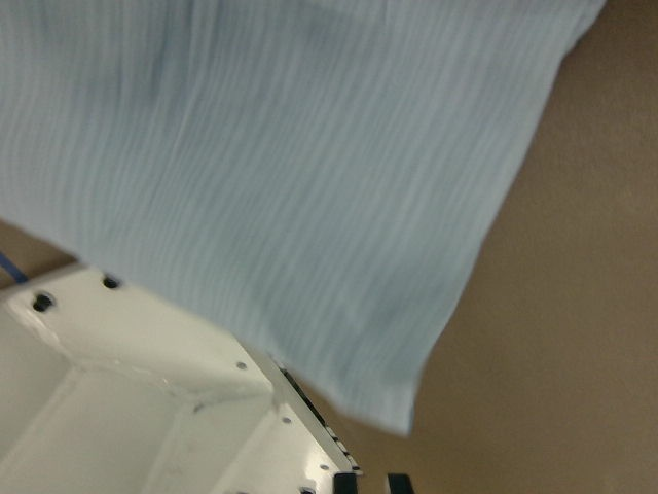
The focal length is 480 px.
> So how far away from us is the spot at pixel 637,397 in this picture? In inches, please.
10 inches
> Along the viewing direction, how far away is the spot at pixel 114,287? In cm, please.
25 centimeters
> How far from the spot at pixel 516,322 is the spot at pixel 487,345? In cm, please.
2 centimeters
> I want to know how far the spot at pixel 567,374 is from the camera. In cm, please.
24 centimeters
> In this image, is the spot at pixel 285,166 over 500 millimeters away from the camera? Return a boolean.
false
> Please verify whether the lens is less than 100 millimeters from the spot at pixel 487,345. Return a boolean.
false
